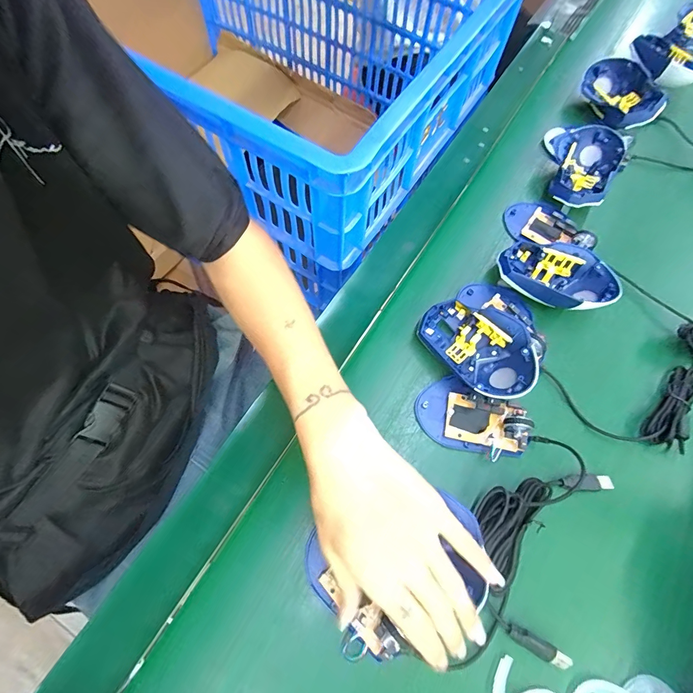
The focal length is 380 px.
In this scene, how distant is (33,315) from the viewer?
10.27 inches

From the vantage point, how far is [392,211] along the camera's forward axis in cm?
50.0

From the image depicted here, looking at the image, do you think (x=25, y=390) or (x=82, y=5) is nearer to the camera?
(x=82, y=5)

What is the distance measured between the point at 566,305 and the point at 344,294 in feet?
0.76

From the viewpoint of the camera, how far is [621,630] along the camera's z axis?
31.8 cm

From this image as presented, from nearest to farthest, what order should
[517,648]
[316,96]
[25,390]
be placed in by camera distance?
[25,390]
[517,648]
[316,96]

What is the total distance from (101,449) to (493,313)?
1.268 feet

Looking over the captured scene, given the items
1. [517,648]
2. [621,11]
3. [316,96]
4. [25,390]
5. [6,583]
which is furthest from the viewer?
[316,96]

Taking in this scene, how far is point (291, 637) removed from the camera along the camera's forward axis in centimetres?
30.3

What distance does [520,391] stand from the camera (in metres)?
0.35

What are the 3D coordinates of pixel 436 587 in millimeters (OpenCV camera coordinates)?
(60, 161, 252)

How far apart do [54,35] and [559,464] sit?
1.503 feet

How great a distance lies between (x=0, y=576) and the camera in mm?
338

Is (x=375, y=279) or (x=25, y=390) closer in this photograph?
(x=25, y=390)

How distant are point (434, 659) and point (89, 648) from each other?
0.31 meters

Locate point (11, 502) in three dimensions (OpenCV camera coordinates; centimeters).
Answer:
(-27.9, 13.0, 31.5)

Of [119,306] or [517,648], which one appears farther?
[119,306]

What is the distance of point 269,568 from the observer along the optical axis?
321 millimetres

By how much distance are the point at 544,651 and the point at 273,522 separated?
0.24 metres

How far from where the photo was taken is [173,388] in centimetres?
39.4

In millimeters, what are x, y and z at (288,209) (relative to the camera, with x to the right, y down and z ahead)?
(-63, -148, 408)

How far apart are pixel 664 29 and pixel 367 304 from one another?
70.1cm

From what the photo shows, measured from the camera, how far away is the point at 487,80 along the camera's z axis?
0.57 metres
